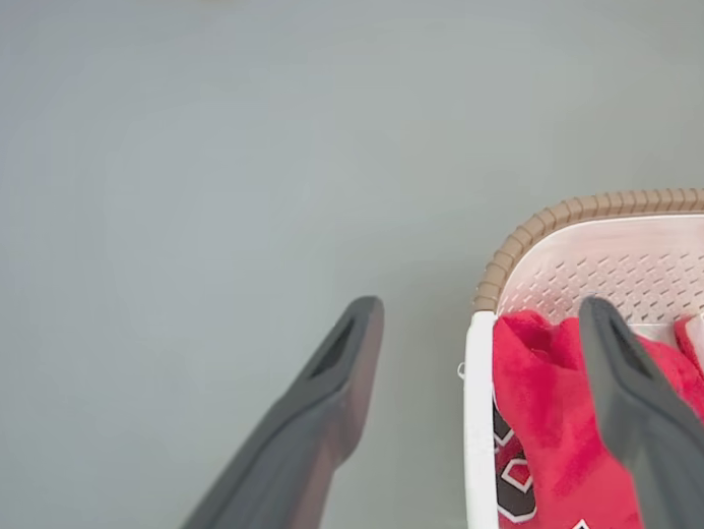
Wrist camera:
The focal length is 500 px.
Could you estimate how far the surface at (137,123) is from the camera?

423 mm

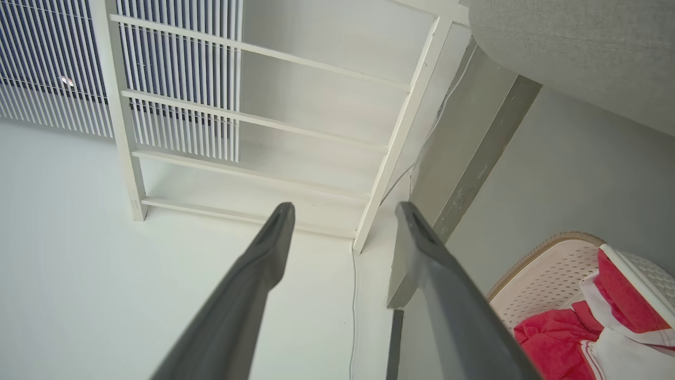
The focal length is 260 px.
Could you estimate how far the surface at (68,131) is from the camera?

953 mm

